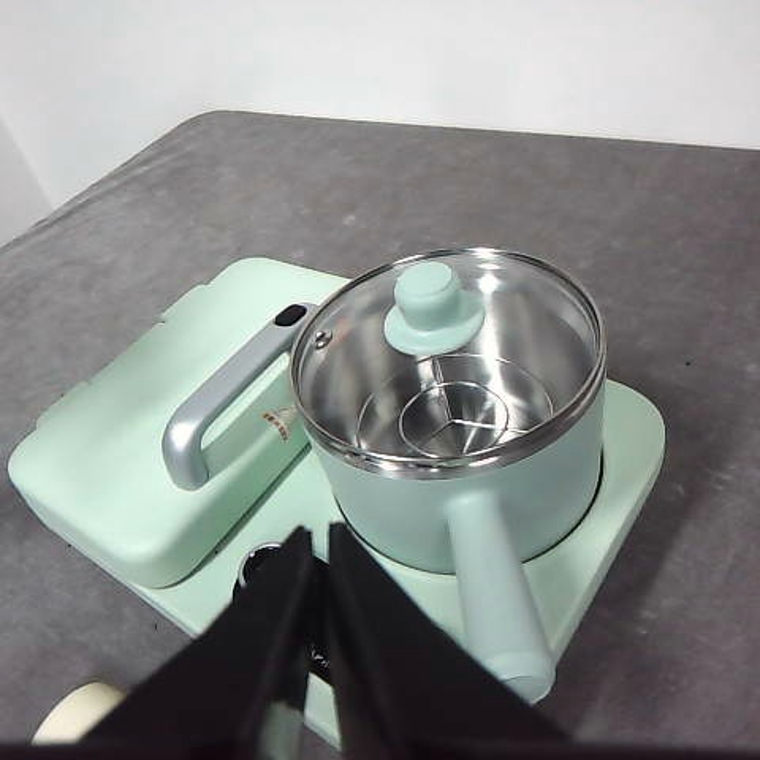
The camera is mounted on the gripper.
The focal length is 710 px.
[request] How far ahead of your fingertips is the pot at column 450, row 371, counting only the way the gripper faces in centimetres? A rough figure will do.
[reply] 24
[request] Lateral offset, tool tip to the pot in centimetres? A rough figure will do. Positive means right.
[reply] +7
